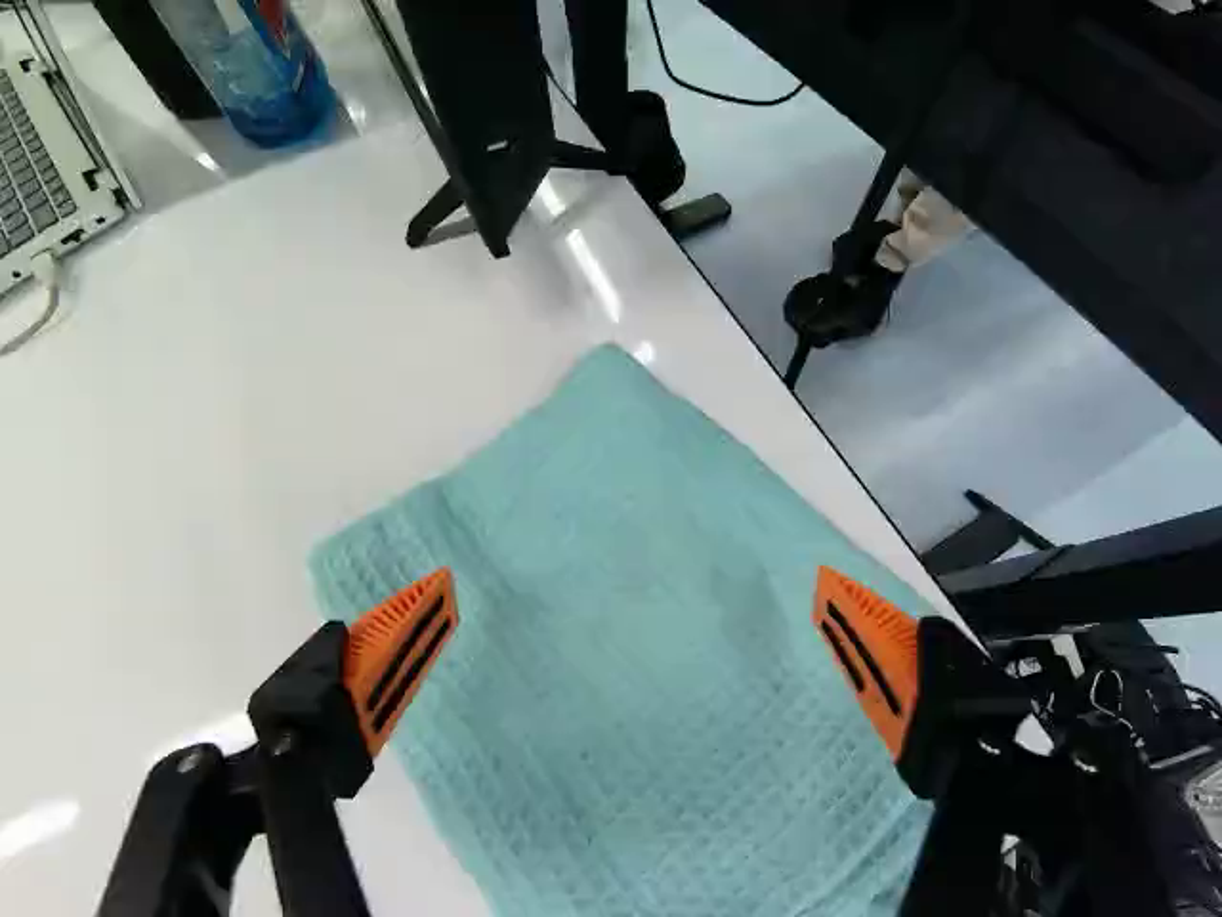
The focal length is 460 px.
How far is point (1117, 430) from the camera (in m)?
1.09
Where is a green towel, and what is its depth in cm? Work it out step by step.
Location: (632, 633)
Endpoints: (448, 841), (860, 549)
Apparent size = √((860 − 448)² + (841 − 549)²) = 505 px
True size ≈ 21.3 cm
Depth = focal length × true size / apparent size = 460 × 21.3 / 505 = 19.4 cm
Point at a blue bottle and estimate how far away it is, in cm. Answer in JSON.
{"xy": [275, 86], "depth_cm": 30.6}
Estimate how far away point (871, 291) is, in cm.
114.8
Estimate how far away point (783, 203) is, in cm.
137.7
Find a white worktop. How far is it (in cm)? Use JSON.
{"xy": [191, 438], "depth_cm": 24.7}
